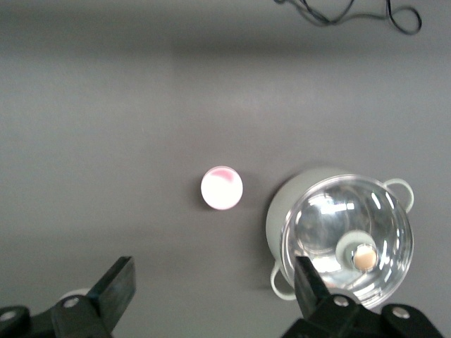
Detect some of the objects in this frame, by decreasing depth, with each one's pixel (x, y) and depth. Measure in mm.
white round object: [83, 291]; 586 mm
glass pot lid: [352, 229]; 576 mm
white round object: [221, 186]; 525 mm
white pot: [294, 192]; 506 mm
white round object: [349, 242]; 437 mm

